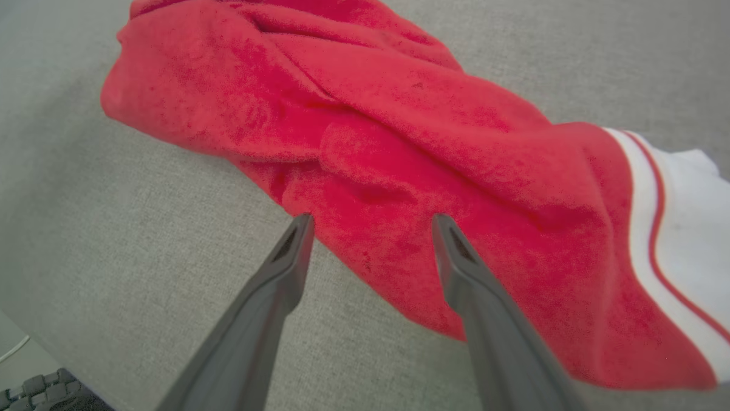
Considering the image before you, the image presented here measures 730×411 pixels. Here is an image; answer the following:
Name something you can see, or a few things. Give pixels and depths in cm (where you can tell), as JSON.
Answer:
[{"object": "red cloth", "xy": [407, 129], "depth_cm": 12.5}, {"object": "white cable", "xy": [5, 355]}]

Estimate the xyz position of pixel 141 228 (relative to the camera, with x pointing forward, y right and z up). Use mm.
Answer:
(189, -145, -15)

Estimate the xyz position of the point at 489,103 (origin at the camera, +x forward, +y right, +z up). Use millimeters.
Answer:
(130, 56, 46)

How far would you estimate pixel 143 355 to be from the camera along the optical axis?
16.5 cm

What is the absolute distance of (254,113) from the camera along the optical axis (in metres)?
0.148

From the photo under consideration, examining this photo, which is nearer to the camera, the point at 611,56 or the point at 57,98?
the point at 611,56

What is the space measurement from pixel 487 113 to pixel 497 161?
28 millimetres

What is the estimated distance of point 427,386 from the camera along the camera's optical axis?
0.133 metres

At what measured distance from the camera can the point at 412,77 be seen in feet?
0.442

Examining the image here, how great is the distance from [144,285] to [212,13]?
16.0 cm

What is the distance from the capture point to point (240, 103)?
0.148 metres

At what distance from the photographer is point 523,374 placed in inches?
2.24

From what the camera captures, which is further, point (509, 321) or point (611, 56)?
point (611, 56)

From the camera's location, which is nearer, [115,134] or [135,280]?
[135,280]

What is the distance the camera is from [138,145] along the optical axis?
0.212 meters

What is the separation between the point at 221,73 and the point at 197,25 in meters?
0.028

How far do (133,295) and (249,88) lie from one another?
144 mm

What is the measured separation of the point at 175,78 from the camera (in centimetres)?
14.8
